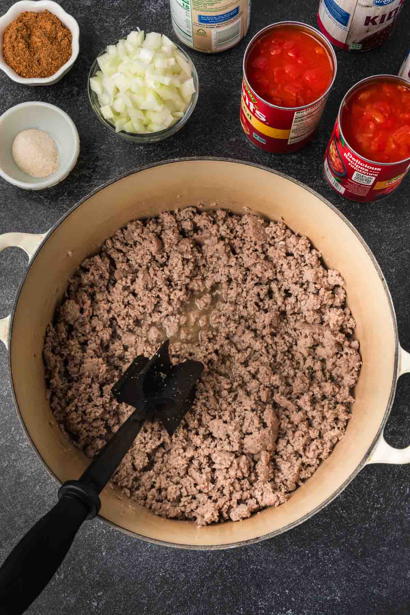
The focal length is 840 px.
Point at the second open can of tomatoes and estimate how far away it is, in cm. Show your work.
Position in the image: (276, 117)
Endpoints: (272, 152), (298, 21)
Apparent size = √((298 − 272)² + (152 − 21)²) = 134 px
Physical size ≈ 11.0 cm
Distance from the camera = focal length × physical size ÷ apparent size = 840 × 11.0 ÷ 134 = 69.0 cm
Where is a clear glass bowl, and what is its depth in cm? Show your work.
Position in the image: (151, 135)
Endpoints: (92, 107), (193, 110)
Apparent size = √((193 − 92)² + (110 − 107)²) = 101 px
Physical size ≈ 9.0 cm
Distance from the camera = focal length × physical size ÷ apparent size = 840 × 9.0 ÷ 101 = 74.9 cm
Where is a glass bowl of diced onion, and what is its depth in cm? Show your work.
Position in the image: (143, 86)
Endpoints: (97, 57), (189, 117)
Apparent size = √((189 − 97)² + (117 − 57)²) = 110 px
Physical size ≈ 9.5 cm
Distance from the camera = focal length × physical size ÷ apparent size = 840 × 9.5 ÷ 110 = 72.5 cm
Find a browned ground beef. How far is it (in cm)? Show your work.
Position in the image: (238, 350)
Endpoints: (112, 237), (304, 478)
Apparent size = √((304 − 112)² + (478 − 237)²) = 308 px
Physical size ≈ 26.7 cm
Distance from the camera = focal length × physical size ÷ apparent size = 840 × 26.7 ÷ 308 = 72.8 cm
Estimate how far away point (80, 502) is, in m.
0.593
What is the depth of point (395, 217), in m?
0.752
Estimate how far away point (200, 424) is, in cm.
71.3
